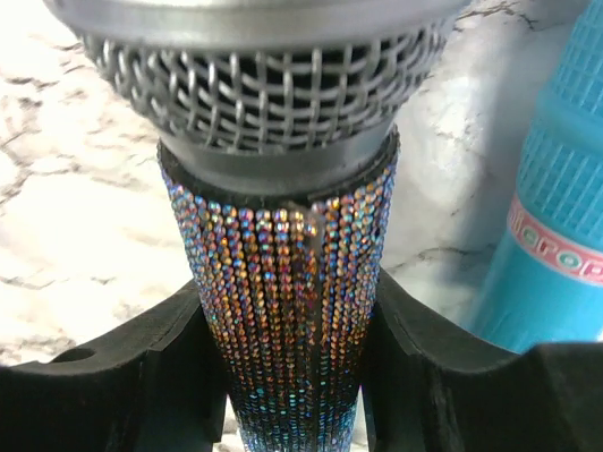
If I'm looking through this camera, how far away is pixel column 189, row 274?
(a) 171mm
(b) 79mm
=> a
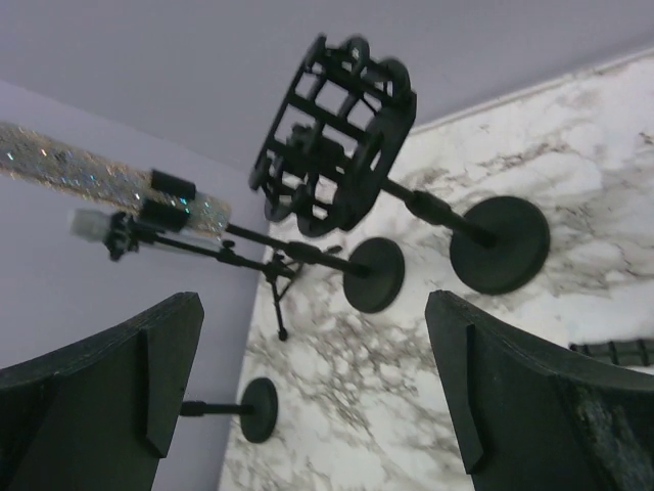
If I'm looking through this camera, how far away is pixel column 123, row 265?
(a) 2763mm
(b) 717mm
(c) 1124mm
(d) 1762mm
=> b
